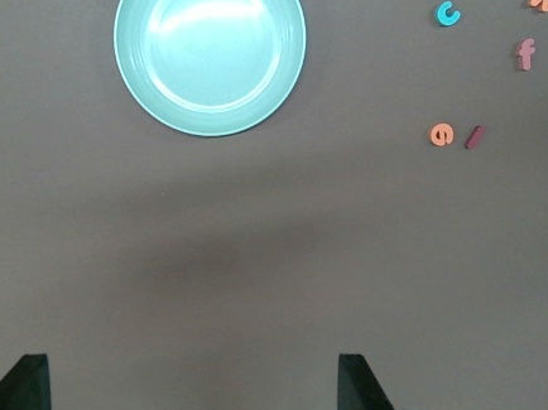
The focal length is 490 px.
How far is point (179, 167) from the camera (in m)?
0.553
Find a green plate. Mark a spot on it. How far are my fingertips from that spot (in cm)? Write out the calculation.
Where the fingertips would meet: at (195, 364), depth ≈ 16.4 cm
Green plate: at (210, 37), depth ≈ 51.9 cm
Forward = object depth - fingertip depth = 51.9 - 16.4 = 35.5 cm
Right of the fingertips ≈ -0.7 cm
Down from the fingertips ≈ -21.4 cm
Total distance = √(forward² + right² + down²) = √(35.5² + (-0.7)² + (-21.4)²) = 41.5 cm
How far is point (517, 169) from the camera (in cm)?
56.5
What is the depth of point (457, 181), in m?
0.565
